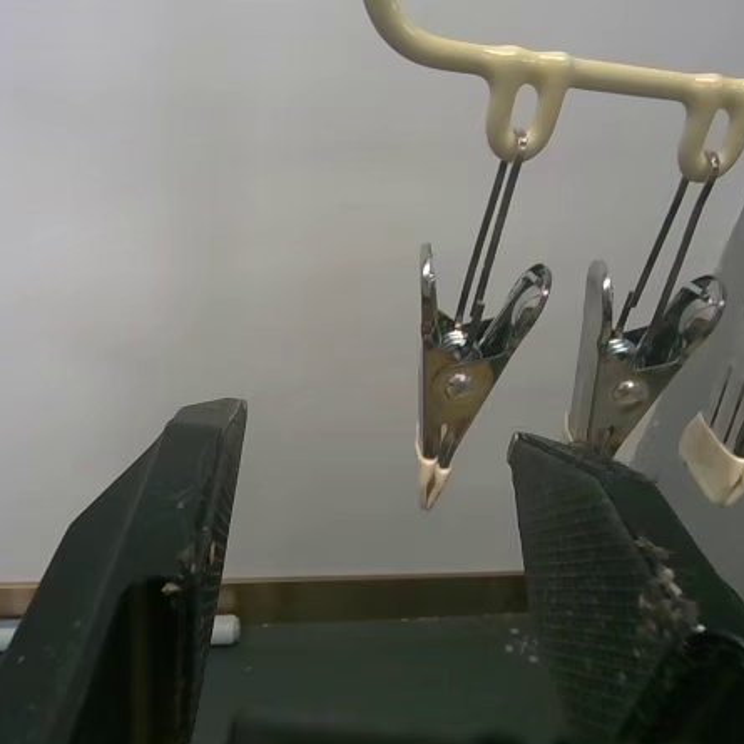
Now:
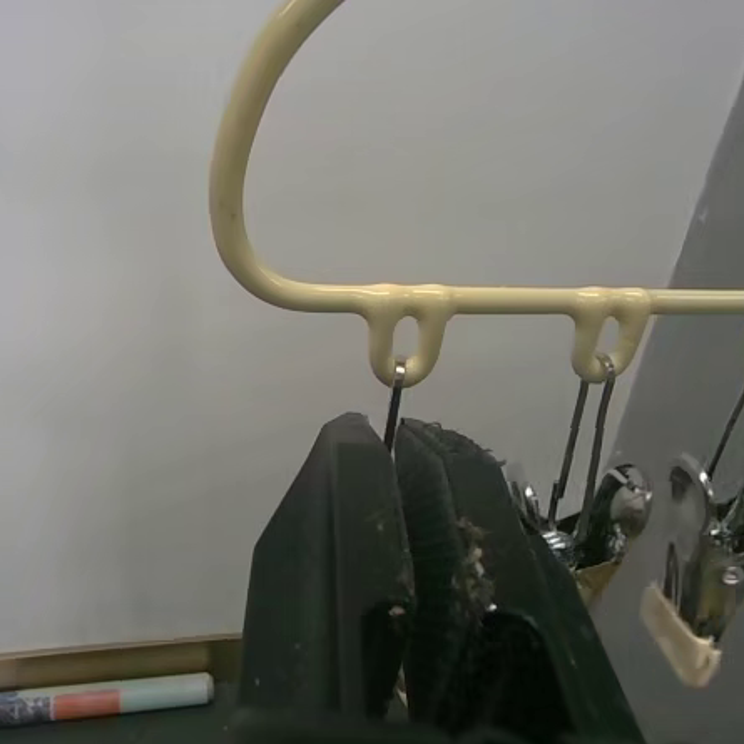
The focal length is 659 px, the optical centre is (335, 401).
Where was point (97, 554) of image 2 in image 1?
hidden
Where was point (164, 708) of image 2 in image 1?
hidden
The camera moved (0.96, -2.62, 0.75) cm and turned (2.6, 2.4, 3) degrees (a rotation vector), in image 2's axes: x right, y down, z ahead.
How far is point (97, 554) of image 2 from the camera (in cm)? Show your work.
In image 1: hidden, so can't triangulate
Depth ≈ 87.7 cm
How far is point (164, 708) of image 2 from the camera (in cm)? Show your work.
In image 1: hidden, so can't triangulate
Depth ≈ 96.9 cm
